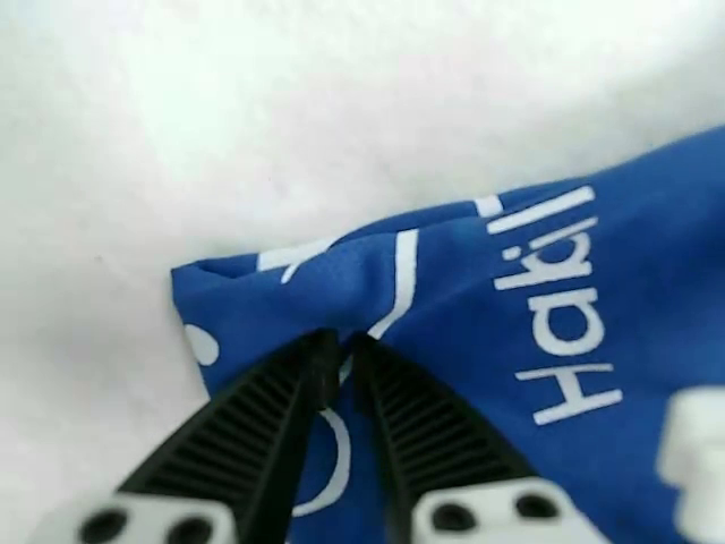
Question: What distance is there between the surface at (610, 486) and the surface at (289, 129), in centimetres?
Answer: Approx. 11.8 centimetres

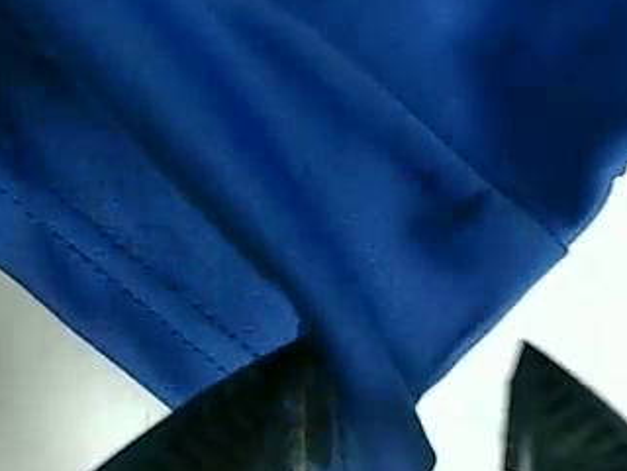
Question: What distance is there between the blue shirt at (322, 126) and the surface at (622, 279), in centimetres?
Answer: Approx. 6.9 centimetres

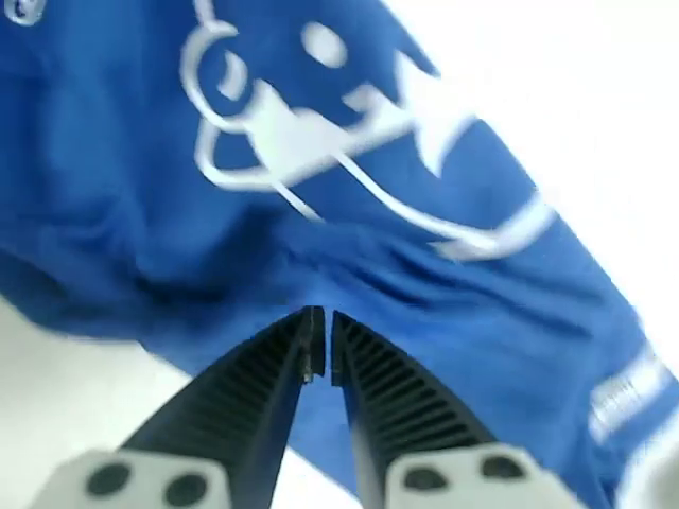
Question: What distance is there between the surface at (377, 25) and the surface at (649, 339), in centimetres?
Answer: Approx. 14.1 centimetres

